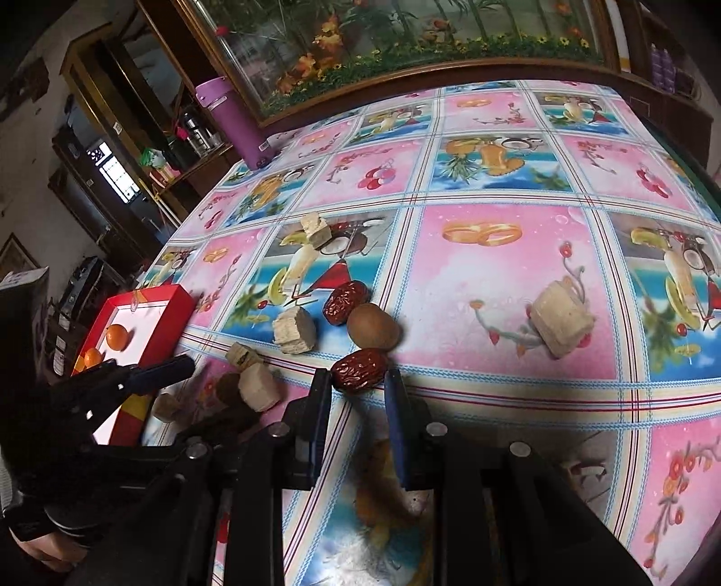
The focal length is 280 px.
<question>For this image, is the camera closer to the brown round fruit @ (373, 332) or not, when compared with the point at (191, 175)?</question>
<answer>yes</answer>
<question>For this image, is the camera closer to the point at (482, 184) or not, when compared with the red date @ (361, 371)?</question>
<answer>no</answer>
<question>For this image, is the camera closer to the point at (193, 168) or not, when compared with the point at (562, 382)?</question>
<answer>no</answer>
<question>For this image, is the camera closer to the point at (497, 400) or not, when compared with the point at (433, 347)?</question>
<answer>yes</answer>
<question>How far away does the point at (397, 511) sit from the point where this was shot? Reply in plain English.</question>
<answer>About 9.2 cm from the camera.</answer>
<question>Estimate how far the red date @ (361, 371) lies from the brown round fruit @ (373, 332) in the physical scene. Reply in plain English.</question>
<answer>My estimate is 2.2 cm.</answer>
